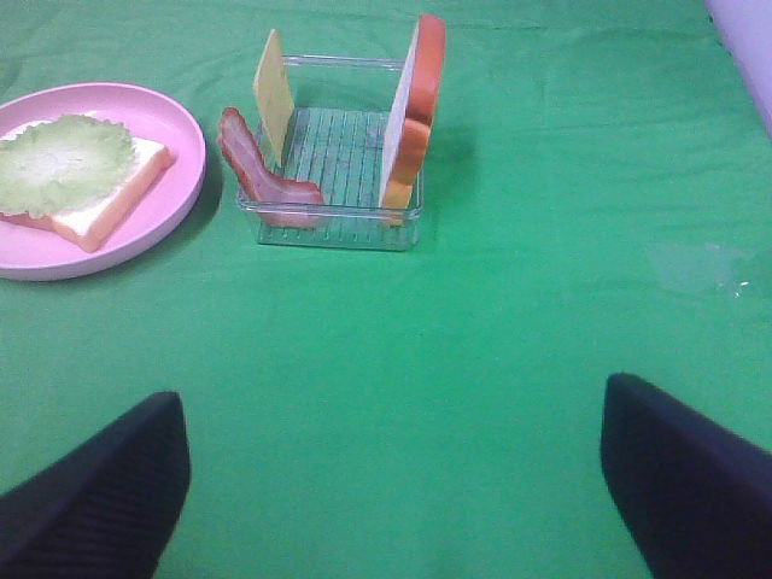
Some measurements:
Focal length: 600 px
The jaws are nearer to one of the plate at pixel 182,181 and the upright bread at pixel 410,115, namely the upright bread.
The end effector points straight at the cheese at pixel 274,91 after shifting 0.086 meters left and 0.029 meters up.
Relative to the gripper, the bacon at pixel 259,175 is on the left.
The remaining forward travel before the fingers are even with the cheese at pixel 274,91 is 0.434 meters.
